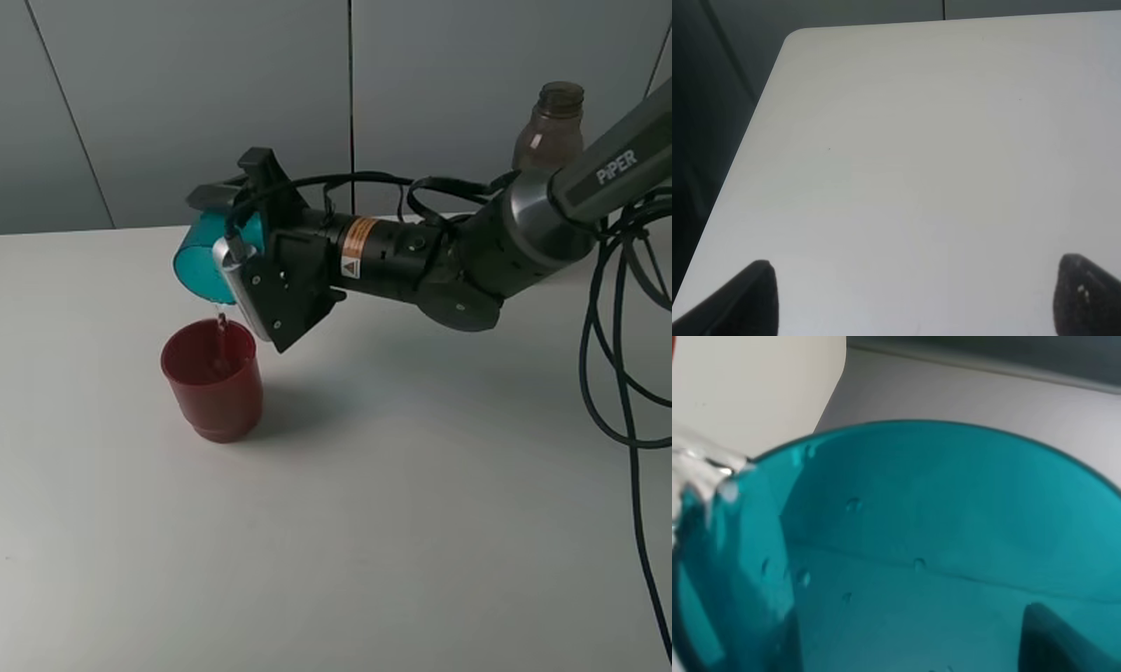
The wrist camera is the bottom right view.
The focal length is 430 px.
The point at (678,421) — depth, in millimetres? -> 258 millimetres
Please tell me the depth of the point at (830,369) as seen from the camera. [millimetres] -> 507 millimetres
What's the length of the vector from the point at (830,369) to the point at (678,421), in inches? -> 10.9 inches
